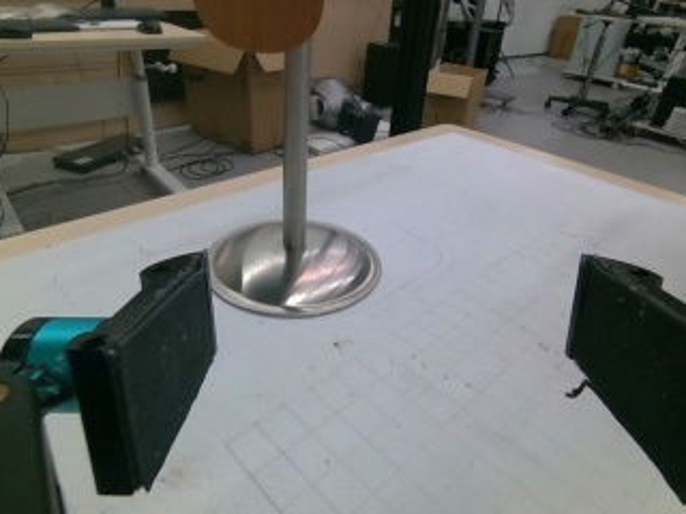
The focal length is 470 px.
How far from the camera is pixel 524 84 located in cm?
470.1

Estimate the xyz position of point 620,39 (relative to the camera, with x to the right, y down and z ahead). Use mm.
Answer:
(2504, -1962, 4134)

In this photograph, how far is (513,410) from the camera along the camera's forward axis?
0.276 m

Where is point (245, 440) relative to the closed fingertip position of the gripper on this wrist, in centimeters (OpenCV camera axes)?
(-6.3, 9.1, 13.4)

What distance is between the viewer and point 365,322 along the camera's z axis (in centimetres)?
33.8

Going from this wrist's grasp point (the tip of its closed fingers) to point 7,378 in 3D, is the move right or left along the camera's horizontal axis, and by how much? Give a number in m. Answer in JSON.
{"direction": "left", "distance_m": 0.057}

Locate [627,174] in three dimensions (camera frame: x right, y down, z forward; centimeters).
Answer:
(160.9, -46.7, 260.6)

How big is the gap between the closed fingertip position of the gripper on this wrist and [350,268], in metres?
0.274

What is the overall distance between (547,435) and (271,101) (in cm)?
233.2

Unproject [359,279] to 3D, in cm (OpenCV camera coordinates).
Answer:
(1.3, 1.8, 37.7)

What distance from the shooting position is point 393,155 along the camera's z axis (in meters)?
0.652

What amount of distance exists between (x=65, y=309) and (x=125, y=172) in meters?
1.983

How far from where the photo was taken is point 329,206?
19.60 inches

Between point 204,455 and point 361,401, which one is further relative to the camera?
point 361,401

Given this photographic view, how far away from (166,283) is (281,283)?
277 mm

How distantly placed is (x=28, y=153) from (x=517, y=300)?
254.3cm

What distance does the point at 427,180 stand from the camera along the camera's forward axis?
1.902 ft

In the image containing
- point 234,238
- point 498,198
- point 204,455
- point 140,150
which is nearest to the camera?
point 204,455

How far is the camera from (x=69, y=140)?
91.24 inches

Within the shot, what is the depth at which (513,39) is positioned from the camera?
502.5cm

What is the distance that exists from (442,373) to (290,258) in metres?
0.157

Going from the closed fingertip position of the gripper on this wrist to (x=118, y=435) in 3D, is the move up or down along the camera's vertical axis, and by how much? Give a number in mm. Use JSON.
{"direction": "down", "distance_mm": 19}

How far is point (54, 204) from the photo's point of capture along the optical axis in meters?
1.799

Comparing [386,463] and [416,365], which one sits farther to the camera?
[416,365]

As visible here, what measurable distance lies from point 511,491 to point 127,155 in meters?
2.367

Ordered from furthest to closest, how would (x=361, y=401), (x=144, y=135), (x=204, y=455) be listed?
(x=144, y=135) > (x=361, y=401) > (x=204, y=455)

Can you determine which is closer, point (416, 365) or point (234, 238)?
point (416, 365)
